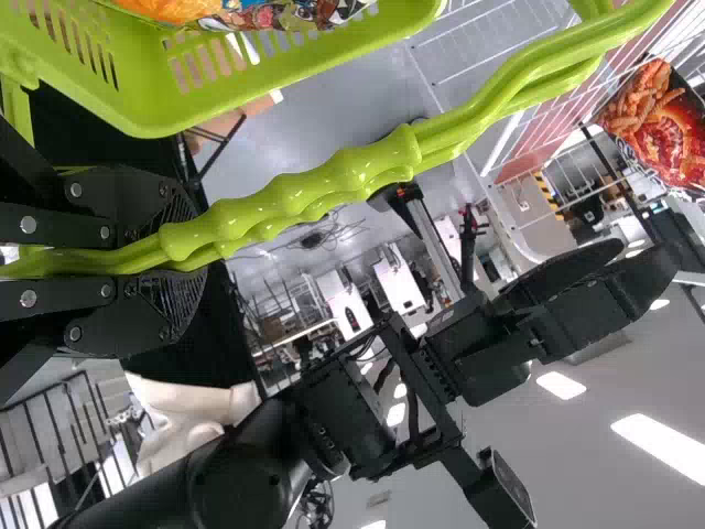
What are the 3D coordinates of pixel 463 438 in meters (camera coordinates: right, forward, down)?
(0.077, 0.297, 0.123)

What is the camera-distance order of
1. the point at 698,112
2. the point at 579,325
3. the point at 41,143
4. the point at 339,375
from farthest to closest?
the point at 41,143 → the point at 698,112 → the point at 339,375 → the point at 579,325

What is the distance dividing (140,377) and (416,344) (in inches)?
34.89

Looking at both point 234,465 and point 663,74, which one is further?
point 663,74

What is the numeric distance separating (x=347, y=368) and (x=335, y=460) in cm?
6.7

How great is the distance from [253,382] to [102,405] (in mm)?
5411

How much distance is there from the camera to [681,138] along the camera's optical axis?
0.509m

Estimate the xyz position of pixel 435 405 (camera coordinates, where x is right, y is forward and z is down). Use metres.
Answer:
(0.057, 0.294, 0.099)

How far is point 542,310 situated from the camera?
24.4cm

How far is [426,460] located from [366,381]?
7.1 cm

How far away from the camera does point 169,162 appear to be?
1.157 m

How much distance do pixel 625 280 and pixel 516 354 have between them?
0.231ft

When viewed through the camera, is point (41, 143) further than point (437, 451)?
Yes

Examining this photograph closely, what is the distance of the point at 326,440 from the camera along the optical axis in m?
0.317

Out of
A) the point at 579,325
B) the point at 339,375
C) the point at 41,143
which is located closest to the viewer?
the point at 579,325

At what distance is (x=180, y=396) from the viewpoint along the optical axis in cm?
102.9

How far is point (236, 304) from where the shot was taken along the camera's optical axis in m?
1.179

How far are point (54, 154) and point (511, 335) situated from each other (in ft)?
3.907

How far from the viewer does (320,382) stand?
1.044 ft

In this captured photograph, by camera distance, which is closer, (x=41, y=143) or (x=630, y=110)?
(x=630, y=110)

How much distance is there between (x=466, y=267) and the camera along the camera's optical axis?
2.518m

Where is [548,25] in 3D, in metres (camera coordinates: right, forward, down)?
(0.318, 0.695, -0.380)

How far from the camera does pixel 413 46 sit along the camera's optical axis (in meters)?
0.708
